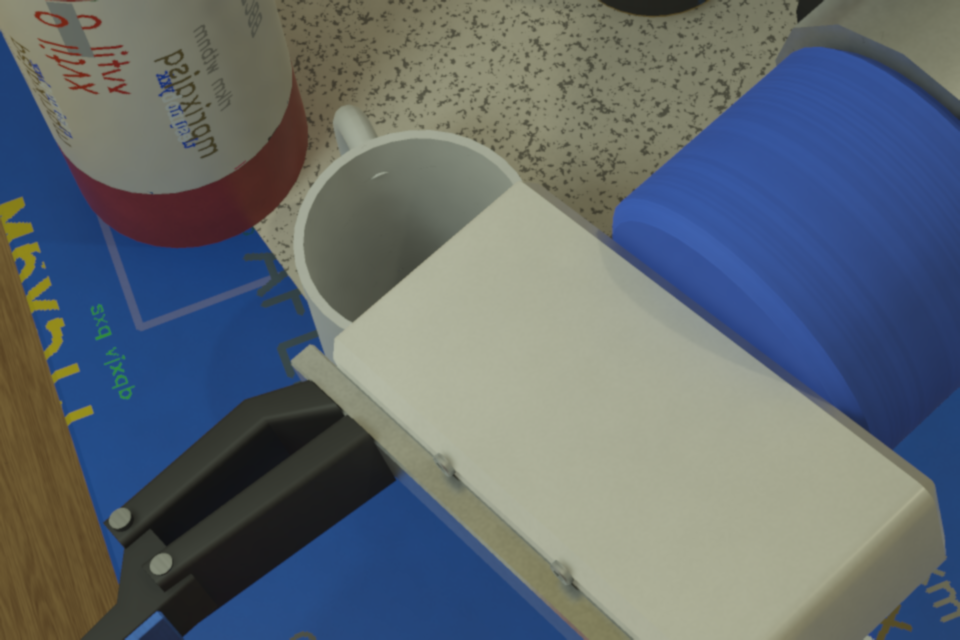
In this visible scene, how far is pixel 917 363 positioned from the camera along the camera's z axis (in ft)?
1.215

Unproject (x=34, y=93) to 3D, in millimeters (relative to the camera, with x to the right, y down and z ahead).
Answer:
(-148, -75, 682)

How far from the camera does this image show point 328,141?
760 millimetres

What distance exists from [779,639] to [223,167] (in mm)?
401

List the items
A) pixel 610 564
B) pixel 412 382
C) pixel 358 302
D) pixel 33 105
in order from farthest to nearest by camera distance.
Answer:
pixel 33 105 > pixel 358 302 > pixel 412 382 > pixel 610 564

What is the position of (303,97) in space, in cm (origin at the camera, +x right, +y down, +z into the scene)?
(-6.6, -8.3, 76.9)

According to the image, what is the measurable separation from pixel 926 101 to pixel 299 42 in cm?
44.0

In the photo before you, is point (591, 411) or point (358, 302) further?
point (358, 302)

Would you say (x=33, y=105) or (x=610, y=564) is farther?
(x=33, y=105)

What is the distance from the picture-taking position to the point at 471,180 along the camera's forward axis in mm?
653

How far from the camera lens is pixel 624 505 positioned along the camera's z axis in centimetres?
36.4

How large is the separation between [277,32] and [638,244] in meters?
0.330

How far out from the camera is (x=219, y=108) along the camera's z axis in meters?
0.676

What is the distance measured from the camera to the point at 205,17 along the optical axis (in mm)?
635

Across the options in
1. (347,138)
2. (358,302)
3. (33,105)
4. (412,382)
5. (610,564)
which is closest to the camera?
(610,564)

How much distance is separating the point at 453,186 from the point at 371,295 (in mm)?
68

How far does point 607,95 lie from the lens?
2.493 feet

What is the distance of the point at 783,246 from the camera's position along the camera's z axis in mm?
362

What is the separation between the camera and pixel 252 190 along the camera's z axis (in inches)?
28.64

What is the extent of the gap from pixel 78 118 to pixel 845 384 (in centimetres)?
37.3

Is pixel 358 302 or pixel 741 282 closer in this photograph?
pixel 741 282

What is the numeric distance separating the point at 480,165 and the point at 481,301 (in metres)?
0.245

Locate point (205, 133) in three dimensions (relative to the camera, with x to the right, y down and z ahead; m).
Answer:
(-0.091, -0.062, 0.682)
